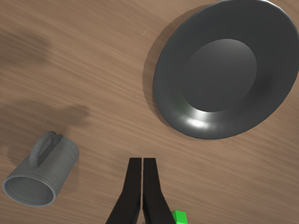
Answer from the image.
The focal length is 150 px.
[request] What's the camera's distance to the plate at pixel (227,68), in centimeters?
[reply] Roughly 21.5 cm from the viewpoint.
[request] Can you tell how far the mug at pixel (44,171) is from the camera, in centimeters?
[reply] The mug at pixel (44,171) sits about 21.3 cm away.
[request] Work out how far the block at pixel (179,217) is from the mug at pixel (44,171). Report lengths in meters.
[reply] About 0.327 m.
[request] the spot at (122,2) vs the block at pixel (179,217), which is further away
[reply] The block at pixel (179,217) is further.
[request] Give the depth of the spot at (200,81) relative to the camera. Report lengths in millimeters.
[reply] Maybe 223 mm.
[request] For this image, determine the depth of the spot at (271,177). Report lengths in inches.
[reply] The camera is 13.0 in from the spot at (271,177).
